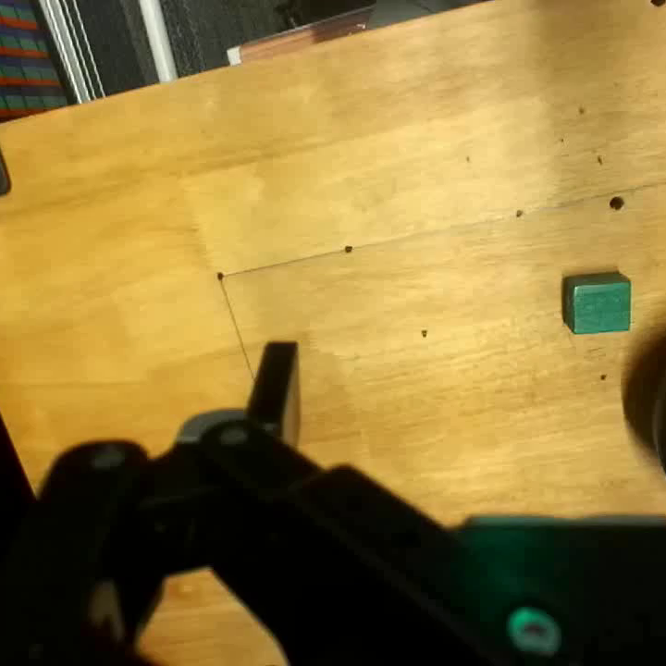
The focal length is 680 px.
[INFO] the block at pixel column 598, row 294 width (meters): 0.05
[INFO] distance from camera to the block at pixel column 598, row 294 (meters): 0.48
